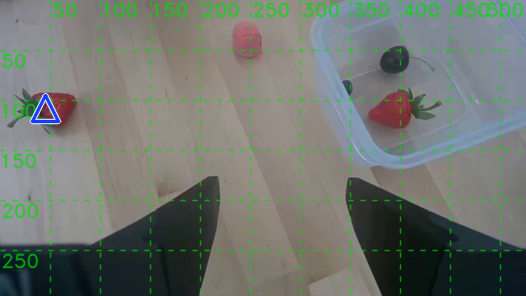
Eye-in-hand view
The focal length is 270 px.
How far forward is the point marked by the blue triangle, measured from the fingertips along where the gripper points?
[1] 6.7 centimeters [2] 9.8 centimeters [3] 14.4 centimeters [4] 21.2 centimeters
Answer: [3] 14.4 centimeters
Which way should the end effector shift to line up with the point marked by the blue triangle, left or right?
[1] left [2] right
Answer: [1] left
